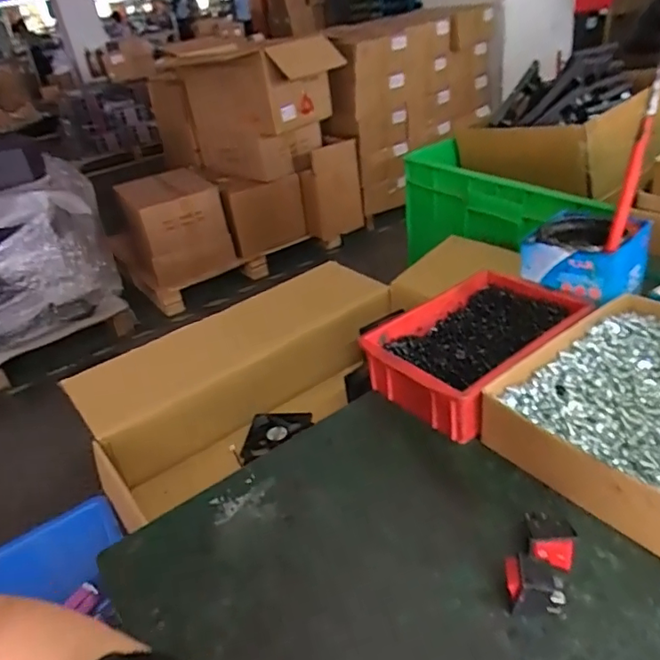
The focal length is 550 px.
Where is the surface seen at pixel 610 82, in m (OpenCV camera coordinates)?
(0.601, -0.530, 1.186)

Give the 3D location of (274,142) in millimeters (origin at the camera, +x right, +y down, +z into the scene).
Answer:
(-272, -915, 2708)

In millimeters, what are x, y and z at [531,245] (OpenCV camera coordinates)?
(213, -90, 586)

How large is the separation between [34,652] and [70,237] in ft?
7.91

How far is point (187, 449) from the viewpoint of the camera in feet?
2.76

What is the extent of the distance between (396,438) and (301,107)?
249.4cm

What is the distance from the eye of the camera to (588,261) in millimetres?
541

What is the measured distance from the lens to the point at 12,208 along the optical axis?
2226 mm

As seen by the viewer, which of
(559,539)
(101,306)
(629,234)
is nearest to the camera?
(559,539)

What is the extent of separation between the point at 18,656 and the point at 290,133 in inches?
103.67

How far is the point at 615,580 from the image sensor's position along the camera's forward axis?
36.0 cm

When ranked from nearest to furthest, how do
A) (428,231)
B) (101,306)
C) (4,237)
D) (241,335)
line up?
(241,335) < (428,231) < (4,237) < (101,306)

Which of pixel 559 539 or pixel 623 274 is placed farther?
pixel 623 274

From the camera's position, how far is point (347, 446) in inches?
19.16

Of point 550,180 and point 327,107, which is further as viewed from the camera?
point 327,107

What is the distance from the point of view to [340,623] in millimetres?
351

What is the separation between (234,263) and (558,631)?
2547 millimetres

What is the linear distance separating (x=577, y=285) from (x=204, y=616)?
44.8cm

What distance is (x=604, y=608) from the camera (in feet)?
1.13

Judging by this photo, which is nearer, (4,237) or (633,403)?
(633,403)

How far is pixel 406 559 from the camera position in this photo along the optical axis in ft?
1.25

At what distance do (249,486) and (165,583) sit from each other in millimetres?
100

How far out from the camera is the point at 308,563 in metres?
0.39
